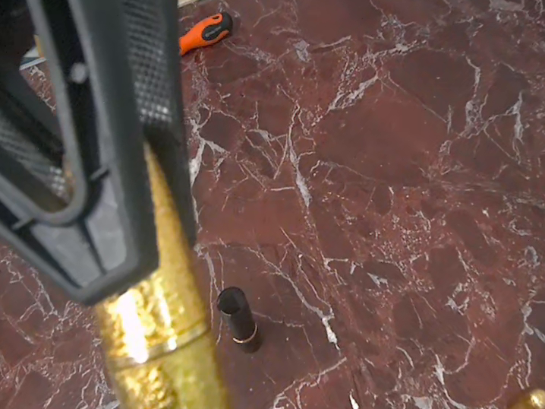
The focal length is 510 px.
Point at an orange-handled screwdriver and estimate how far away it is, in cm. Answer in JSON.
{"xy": [216, 26], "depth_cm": 57.6}
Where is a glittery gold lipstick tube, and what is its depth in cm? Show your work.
Pixel: (155, 318)
Edges: (109, 369), (213, 344)
Size in the image = sqrt((213 - 109)**2 + (369 - 344)**2) = 107 px
Real size ~ 1.8 cm
Distance from the camera = focal length * real size / size in the image = 510 * 1.8 / 107 = 8.6 cm
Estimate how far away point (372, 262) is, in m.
0.431
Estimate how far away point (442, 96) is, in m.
0.520
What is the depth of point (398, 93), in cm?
52.6
